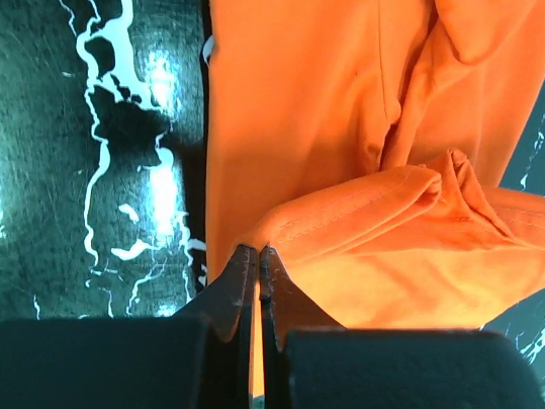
For the log: distance between the spot at (115, 140) and the spot at (442, 221)?
[A] 159 millimeters [B] 340 millimeters
[A]
Tell me the distance between the spot at (337, 162) and the spot at (417, 248).
[A] 59 millimeters [B] 168 millimeters [C] 100 millimeters
[A]
Could you estimate how far the spot at (110, 157) is from the camera?
[A] 162 millimeters [B] 355 millimeters [C] 780 millimeters
[A]
Is it more than 200 millimeters from the camera to the spot at (115, 140)?
[A] Yes [B] No
[B]
what is distance of the spot at (442, 221) to the camera
[A] 427 millimeters [B] 44 millimeters [C] 94 millimeters [D] 200 millimeters
[D]
The spot at (510, 97) and the spot at (313, 81): distance?
[A] 83 millimeters [B] 34 millimeters [C] 130 millimeters [D] 53 millimeters
[C]
How much distance separates the camera from the spot at (313, 81)?
[A] 720 millimeters [B] 89 millimeters [C] 179 millimeters [D] 359 millimeters
[C]
